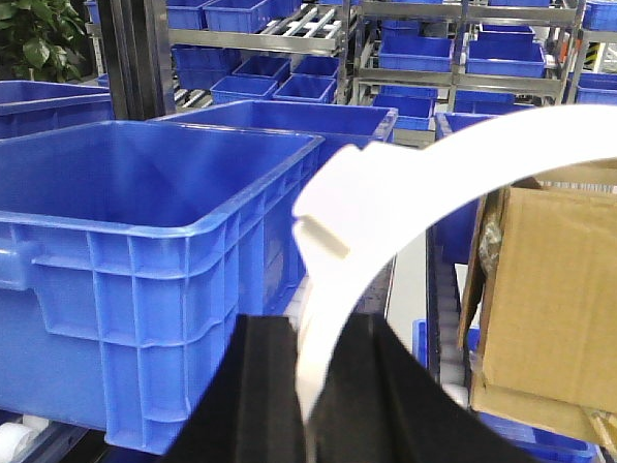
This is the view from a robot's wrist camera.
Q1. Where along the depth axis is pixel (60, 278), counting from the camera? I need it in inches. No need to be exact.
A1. 13 in

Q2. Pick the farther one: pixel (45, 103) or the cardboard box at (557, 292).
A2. Pixel (45, 103)

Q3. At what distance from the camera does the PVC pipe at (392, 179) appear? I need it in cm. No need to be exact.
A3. 10 cm

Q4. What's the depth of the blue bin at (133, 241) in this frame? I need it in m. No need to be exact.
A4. 0.30 m

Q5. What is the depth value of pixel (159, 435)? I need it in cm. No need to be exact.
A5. 36 cm

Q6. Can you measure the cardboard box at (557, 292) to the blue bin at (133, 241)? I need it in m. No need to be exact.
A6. 0.29 m

